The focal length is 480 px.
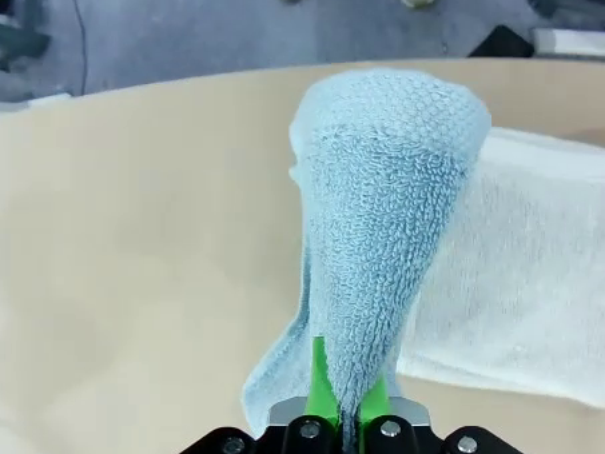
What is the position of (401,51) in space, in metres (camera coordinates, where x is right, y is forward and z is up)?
(0.245, 1.156, 0.447)

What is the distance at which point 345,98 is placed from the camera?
122 millimetres

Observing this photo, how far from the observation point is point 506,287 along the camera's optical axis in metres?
0.284

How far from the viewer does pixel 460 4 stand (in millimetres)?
1088

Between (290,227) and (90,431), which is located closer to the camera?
(290,227)

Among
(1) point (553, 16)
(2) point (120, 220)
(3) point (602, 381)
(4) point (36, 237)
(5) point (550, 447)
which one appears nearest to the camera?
(3) point (602, 381)

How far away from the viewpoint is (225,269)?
386mm

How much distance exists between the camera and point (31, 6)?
1510 millimetres

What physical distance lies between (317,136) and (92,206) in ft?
1.196

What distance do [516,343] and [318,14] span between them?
3.746 ft

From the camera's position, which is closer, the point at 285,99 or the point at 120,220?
the point at 285,99

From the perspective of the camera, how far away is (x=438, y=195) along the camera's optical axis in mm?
116

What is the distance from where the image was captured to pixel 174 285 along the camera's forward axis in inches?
15.94

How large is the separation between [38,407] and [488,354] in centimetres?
51.5

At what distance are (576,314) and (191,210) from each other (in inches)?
11.76

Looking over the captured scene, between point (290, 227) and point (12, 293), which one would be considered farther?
point (12, 293)

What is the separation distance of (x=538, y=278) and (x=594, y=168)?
7.9 centimetres

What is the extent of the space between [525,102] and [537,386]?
193 millimetres

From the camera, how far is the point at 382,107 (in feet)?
0.385

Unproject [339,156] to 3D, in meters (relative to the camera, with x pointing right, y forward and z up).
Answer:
(0.009, 0.122, 0.018)

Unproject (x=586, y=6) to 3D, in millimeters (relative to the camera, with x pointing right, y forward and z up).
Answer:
(678, 944, 546)

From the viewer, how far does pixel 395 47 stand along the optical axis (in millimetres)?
1160

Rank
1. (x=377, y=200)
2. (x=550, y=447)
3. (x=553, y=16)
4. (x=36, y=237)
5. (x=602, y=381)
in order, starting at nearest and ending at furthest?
(x=377, y=200) → (x=602, y=381) → (x=550, y=447) → (x=36, y=237) → (x=553, y=16)
